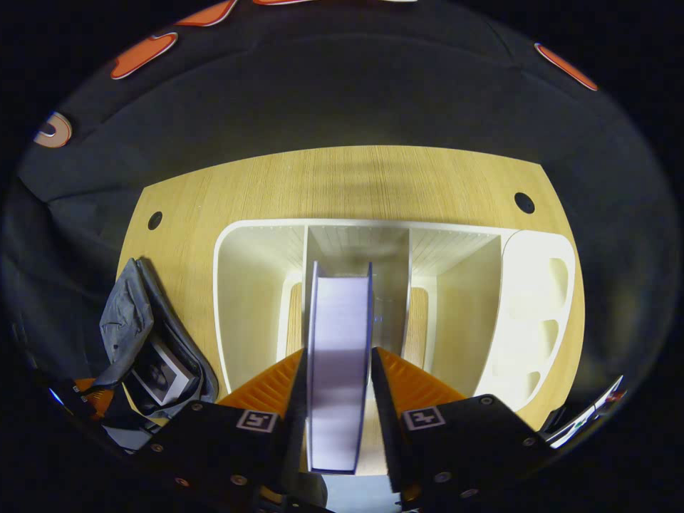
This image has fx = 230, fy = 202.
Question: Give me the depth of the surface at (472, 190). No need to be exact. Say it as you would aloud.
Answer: Thirty-seven centimetres.

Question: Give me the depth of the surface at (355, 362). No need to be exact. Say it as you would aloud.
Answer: Twelve centimetres.

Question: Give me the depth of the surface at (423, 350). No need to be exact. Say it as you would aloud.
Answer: Thirty centimetres.

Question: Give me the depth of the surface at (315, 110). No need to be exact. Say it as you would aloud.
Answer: Twenty-nine centimetres.

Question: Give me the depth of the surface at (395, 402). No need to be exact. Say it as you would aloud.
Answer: Eight centimetres.

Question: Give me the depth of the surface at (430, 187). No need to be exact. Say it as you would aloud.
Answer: Thirty-eight centimetres.

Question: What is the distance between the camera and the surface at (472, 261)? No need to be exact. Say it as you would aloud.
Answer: Twenty-one centimetres.

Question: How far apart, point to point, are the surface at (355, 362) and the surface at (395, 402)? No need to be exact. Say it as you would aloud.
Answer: Five centimetres.

